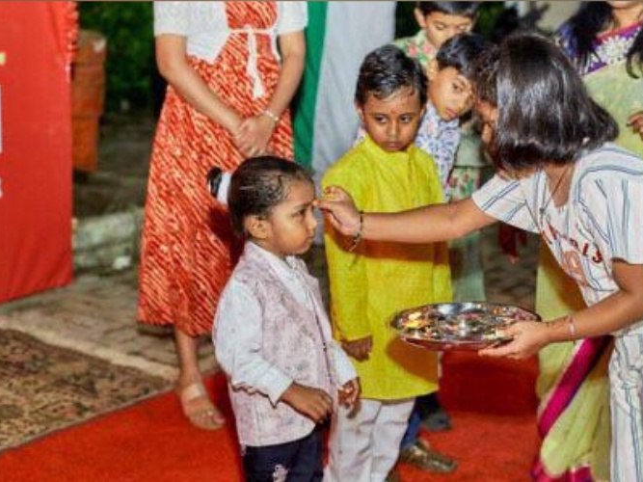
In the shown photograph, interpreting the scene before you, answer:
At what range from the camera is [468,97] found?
3.98 m

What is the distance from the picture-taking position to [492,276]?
6.29 m

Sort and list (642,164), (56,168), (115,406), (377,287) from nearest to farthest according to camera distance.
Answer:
(642,164)
(377,287)
(115,406)
(56,168)

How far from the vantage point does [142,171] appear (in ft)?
25.4

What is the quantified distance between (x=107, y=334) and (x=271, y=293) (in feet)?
7.56

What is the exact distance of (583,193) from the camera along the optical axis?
3.01 metres

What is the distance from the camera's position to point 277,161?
11.0ft

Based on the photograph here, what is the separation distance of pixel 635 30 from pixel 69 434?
1938mm

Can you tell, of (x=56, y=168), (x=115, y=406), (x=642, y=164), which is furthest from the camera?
(x=56, y=168)

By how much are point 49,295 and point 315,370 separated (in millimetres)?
2777

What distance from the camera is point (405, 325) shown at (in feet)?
11.5

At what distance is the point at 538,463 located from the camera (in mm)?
3937

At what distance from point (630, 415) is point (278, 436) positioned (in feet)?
2.49

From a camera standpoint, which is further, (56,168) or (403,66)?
(56,168)

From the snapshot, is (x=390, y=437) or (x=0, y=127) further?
(x=0, y=127)

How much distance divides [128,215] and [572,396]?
322 cm

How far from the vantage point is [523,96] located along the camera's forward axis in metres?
3.06

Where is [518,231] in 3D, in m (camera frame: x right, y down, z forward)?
(0.56, -0.03, 4.31)

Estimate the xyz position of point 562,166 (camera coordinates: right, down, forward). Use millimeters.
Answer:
(491, -152, 3107)

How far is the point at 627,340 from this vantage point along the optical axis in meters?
3.14

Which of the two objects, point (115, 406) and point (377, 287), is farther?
point (115, 406)

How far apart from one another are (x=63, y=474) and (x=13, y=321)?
1.62 m

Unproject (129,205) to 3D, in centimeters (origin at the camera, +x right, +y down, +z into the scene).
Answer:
(-85, -16, 688)
